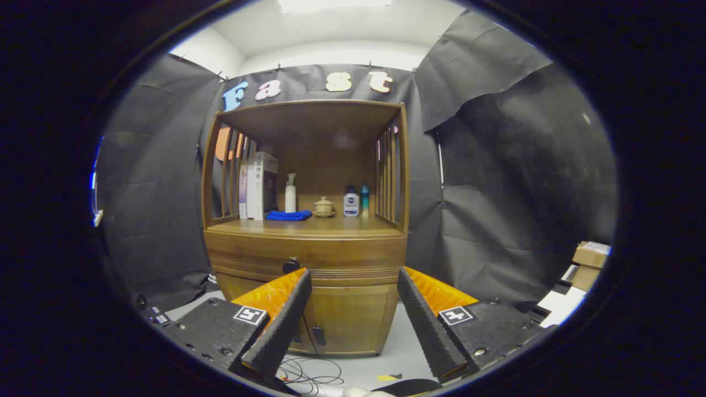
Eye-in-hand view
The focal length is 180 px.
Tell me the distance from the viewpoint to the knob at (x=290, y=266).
0.350 metres
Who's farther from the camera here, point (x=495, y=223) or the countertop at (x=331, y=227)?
Point (x=495, y=223)
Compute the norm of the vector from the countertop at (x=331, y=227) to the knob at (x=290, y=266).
0.190 metres
